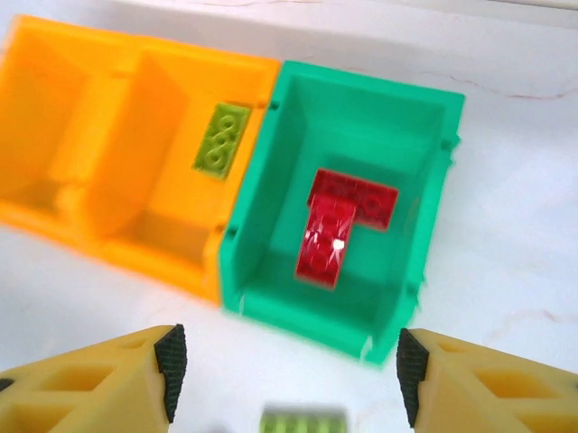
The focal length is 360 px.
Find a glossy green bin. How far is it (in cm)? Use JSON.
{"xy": [434, 207], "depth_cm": 20.8}
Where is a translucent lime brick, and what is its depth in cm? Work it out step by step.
Pixel: (221, 135)
Opposite edges: (208, 173), (235, 105)
Size in pixels = √((235 − 208)² + (173 − 105)²) = 73 px
Real size ≈ 6.2 cm
Distance = focal length × real size / size in pixels = 360 × 6.2 / 73 = 30.6 cm
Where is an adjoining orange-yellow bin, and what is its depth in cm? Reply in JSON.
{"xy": [181, 225], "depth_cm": 31.5}
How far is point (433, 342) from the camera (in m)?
0.080
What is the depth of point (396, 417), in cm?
26.0
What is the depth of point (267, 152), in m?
0.232
